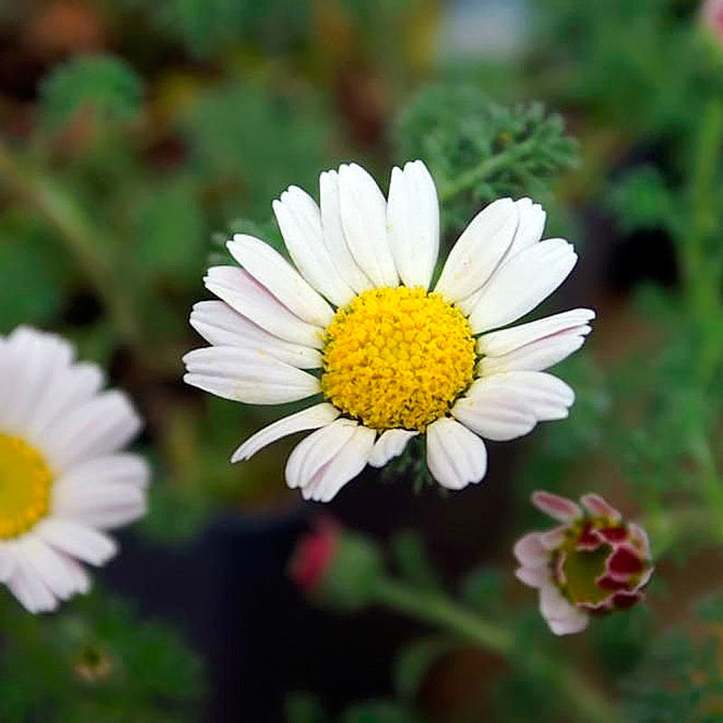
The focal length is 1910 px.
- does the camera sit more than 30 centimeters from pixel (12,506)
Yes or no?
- No
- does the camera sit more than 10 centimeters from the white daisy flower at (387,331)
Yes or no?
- Yes
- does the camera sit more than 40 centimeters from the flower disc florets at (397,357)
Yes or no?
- No
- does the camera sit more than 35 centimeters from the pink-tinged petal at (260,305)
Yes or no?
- No
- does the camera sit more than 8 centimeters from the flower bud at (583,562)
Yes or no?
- Yes
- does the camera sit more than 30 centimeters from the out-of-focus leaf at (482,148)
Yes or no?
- No
